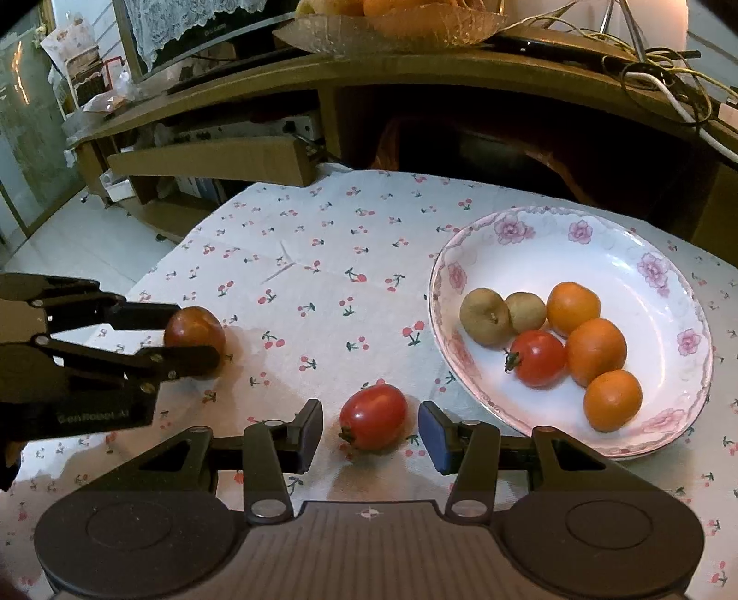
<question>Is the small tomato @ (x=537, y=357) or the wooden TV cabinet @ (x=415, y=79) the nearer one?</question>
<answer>The closer one is the small tomato.</answer>
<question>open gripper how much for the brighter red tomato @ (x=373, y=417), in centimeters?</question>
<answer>Around 2.8cm, I'd say.</answer>
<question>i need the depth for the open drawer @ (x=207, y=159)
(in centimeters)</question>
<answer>35.0cm, roughly.</answer>
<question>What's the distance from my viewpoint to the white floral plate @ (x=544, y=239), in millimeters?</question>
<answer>Roughly 191mm.</answer>
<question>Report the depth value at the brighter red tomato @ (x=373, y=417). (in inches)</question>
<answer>Somewhere near 5.0in.</answer>
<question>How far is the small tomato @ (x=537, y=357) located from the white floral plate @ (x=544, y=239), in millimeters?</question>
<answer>About 97mm.</answer>
